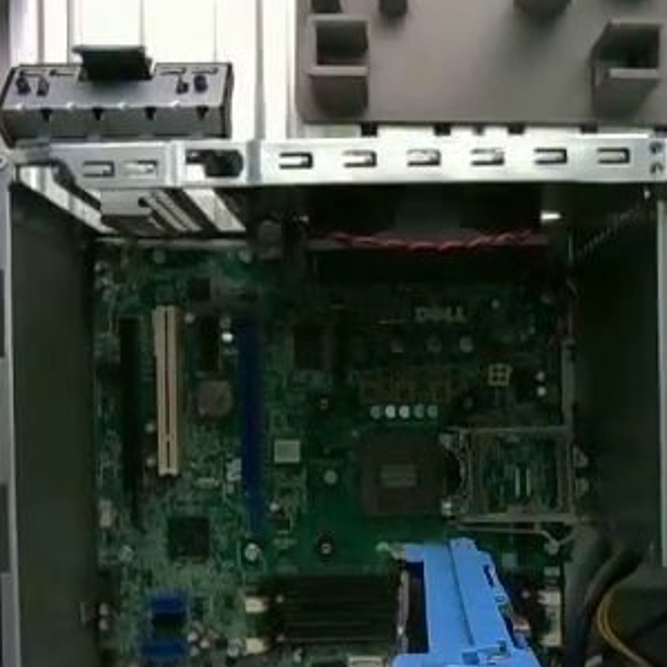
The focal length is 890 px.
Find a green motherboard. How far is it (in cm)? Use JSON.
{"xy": [313, 411], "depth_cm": 45.7}
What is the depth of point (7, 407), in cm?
30.7
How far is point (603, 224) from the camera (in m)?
0.38
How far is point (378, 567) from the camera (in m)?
0.46
